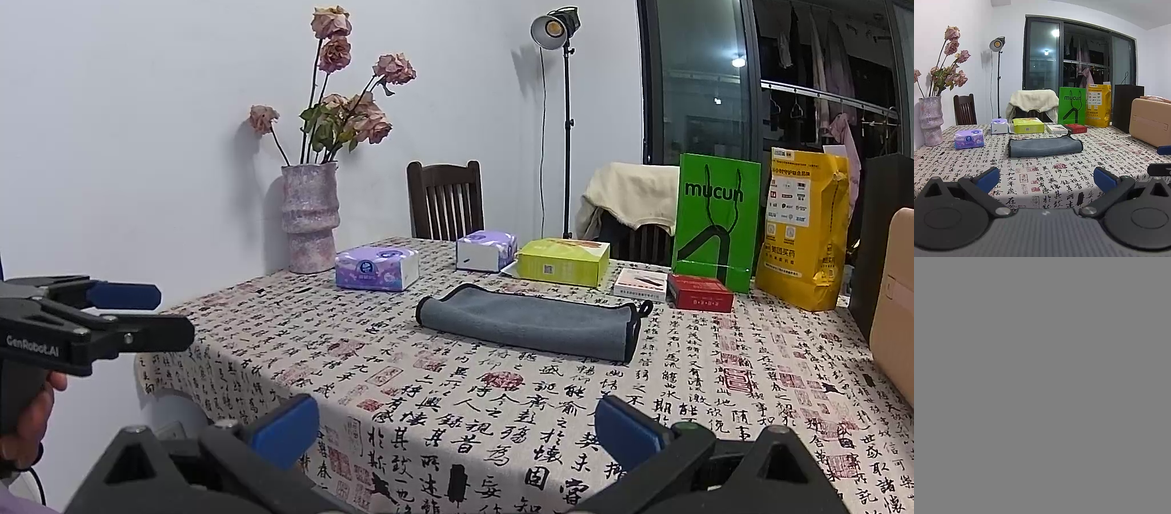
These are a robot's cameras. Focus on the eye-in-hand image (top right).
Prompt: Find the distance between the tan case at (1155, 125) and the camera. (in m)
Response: Approximately 0.574 m

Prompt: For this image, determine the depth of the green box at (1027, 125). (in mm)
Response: Approximately 814 mm

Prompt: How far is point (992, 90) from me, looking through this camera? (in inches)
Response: Approximately 78.4 in

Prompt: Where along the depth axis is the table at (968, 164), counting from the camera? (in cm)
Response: Approximately 45.6 cm

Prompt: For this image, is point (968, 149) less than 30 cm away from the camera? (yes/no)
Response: No

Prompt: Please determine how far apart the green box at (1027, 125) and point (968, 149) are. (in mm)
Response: Approximately 357 mm

